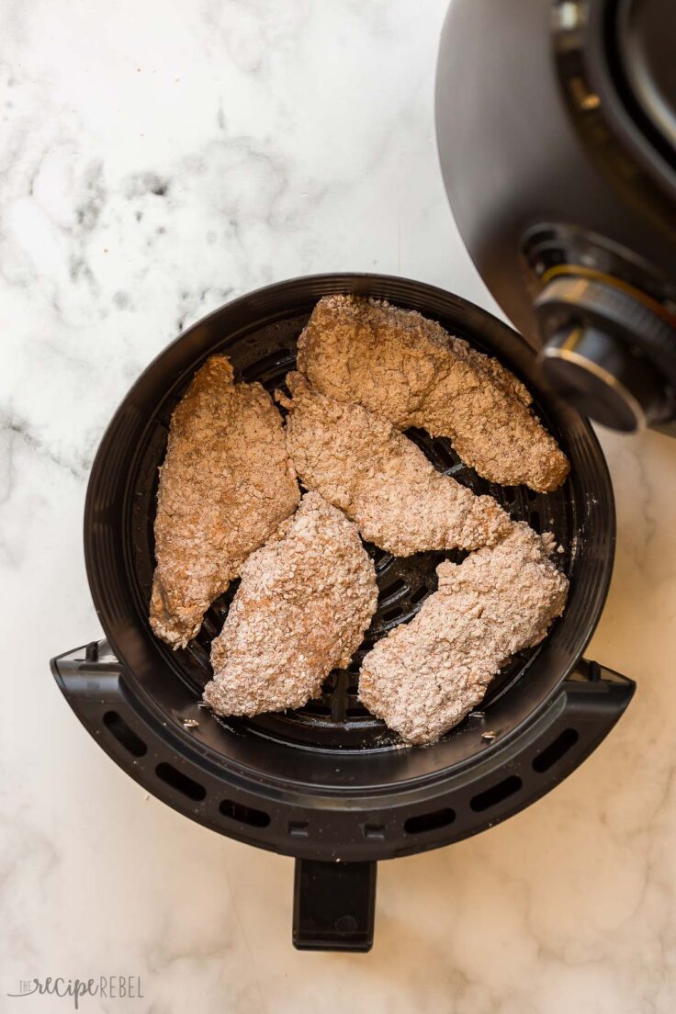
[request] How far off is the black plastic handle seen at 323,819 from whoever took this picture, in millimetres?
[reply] Seen from the camera, the black plastic handle seen at 323,819 lies at a depth of 575 millimetres.
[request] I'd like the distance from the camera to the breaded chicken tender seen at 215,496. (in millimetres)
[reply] The breaded chicken tender seen at 215,496 is at a depth of 623 millimetres.
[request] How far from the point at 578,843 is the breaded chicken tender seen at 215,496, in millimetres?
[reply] The direct distance between the breaded chicken tender seen at 215,496 and the point at 578,843 works out to 241 millimetres.
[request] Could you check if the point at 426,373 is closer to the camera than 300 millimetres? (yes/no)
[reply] no
